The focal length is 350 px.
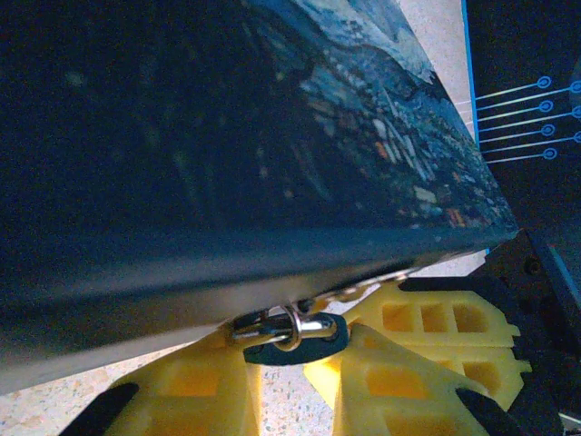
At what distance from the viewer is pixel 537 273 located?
0.434 ft

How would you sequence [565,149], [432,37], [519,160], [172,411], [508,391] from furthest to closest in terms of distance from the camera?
1. [519,160]
2. [565,149]
3. [432,37]
4. [508,391]
5. [172,411]

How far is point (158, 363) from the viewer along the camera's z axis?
0.070 metres

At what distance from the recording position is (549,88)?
1.770 ft

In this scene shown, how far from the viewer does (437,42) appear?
1.425ft

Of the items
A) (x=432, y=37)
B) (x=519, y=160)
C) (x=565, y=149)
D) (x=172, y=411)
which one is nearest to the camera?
(x=172, y=411)

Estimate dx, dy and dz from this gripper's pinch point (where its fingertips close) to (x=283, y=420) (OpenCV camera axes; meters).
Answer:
(-0.005, 0.076, 0.098)

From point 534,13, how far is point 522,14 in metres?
0.015

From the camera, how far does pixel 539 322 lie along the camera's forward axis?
122 millimetres

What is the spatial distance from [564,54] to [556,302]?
581 mm

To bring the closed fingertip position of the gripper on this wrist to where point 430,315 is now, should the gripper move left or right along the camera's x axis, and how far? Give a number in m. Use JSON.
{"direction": "right", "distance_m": 0.048}

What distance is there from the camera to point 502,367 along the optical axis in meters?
0.108

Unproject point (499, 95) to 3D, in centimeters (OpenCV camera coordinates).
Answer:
(34.9, -20.3, 58.3)

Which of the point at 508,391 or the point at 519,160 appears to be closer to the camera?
the point at 508,391

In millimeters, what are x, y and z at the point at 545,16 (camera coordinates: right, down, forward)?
(388, -306, 534)

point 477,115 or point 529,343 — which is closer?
point 529,343

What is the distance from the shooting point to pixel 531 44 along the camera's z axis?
0.548 m

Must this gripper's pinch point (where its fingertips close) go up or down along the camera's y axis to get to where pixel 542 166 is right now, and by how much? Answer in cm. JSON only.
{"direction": "up", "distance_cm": 11.5}

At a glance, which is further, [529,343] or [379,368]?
[529,343]

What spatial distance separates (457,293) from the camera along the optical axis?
0.408ft

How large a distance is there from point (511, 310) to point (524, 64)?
595 millimetres

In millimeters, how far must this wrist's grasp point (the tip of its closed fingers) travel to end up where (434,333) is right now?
52

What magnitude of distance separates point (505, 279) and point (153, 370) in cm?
13.7

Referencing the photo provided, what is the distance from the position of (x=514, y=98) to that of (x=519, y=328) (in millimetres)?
586

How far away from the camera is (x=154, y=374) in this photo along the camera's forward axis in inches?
2.61

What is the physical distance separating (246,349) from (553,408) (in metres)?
0.092

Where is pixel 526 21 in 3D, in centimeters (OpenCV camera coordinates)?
(37.1, -30.7, 54.8)
